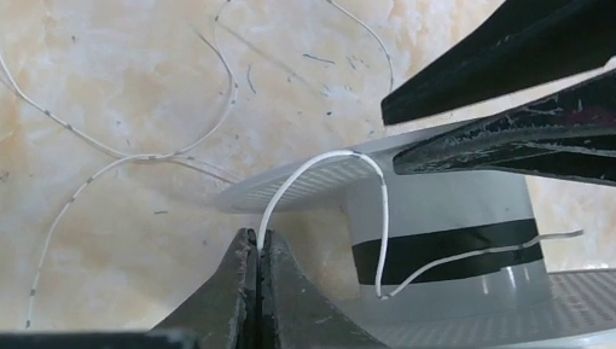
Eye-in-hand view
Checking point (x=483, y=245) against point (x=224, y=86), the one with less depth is point (x=483, y=245).
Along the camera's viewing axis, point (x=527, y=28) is 12.9 centimeters out.
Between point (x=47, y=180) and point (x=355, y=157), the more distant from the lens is point (x=47, y=180).
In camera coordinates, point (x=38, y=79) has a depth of 27.3 centimeters.
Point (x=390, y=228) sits 18.9 centimeters from the camera.
